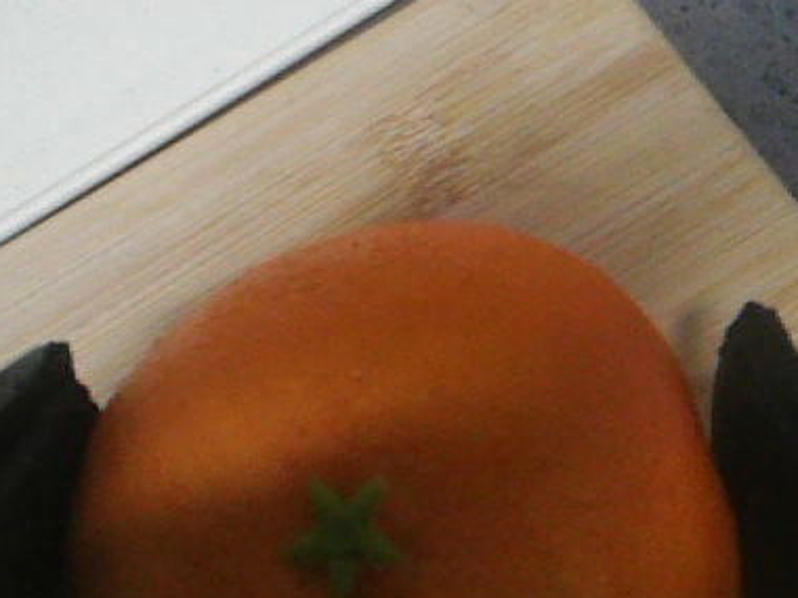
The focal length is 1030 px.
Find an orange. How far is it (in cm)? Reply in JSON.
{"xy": [450, 382], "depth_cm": 9.3}
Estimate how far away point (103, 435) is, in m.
0.105
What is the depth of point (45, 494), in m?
0.099
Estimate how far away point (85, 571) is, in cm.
9.9
